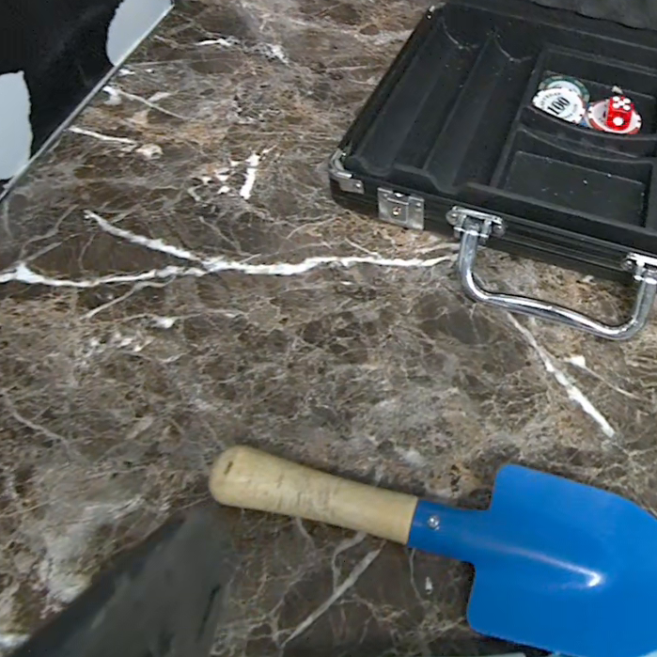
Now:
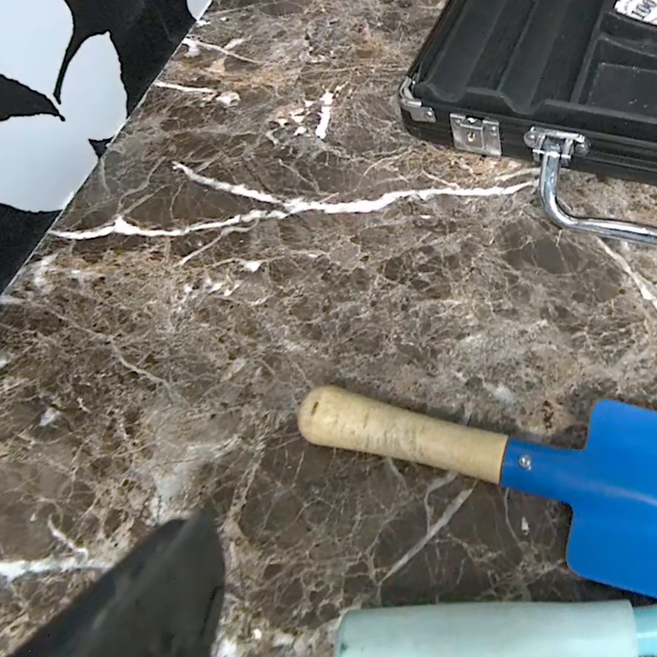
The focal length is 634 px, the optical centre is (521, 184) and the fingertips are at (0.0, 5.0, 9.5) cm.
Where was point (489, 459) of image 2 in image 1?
[400, 520]
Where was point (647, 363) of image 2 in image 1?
[547, 431]
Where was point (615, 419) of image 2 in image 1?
[517, 483]
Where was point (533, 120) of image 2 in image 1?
[456, 200]
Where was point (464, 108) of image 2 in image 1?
[392, 183]
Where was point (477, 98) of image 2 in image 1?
[404, 174]
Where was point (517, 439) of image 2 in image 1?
[426, 501]
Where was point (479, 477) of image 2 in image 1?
[388, 538]
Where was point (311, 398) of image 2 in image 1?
[225, 458]
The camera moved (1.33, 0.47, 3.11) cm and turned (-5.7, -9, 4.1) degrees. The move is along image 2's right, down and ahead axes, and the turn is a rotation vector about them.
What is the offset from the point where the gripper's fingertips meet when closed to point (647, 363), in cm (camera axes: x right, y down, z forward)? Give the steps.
Same point in image 1: (547, 431)
Lens distortion: small
Without the rotation = (547, 431) rotated by (5.7, 9, -4.1) degrees = (661, 359)
Disparity in x = 661 - 647 = 14 px
Pixels from centre = 661 - 521 = 140 px
Depth = (focal length * move right - pixels from centre * move ahead) / disparity = (634 * 1.33 - 140 * 3.11) / 14 = (843.22 - 435.4) / 14 = 407.82 / 14 = 29.1 cm
Right of the camera ~ 5.8 cm
Down from the camera ~ 7.7 cm
Offset = (right, down, depth) - fingertips = (5.8, 7.7, 29.1) - (0.0, 5.0, 9.5) = (5.8, 2.7, 19.6) cm
If I closed now, would that point be between the fingertips? no
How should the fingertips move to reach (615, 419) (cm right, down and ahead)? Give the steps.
Same point in image 1: (517, 483)
Lens distortion: small
Without the rotation = (517, 483) rotated by (5.7, 9, -4.1) degrees = (634, 409)
Disparity in x = 634 - 615 = 19 px
Pixels from centre = 634 - 521 = 113 px
Depth = (focal length * move right - pixels from centre * move ahead) / disparity = (634 * 1.33 - 113 * 3.11) / 19 = (843.22 - 351.43) / 19 = 491.79 / 19 = 25.9 cm
Right of the camera ~ 3.9 cm
Down from the camera ~ 9.0 cm
Offset = (right, down, depth) - fingertips = (3.9, 9.0, 25.9) - (0.0, 5.0, 9.5) = (3.9, 4.0, 16.4) cm
If I closed now, would that point be between the fingertips? no
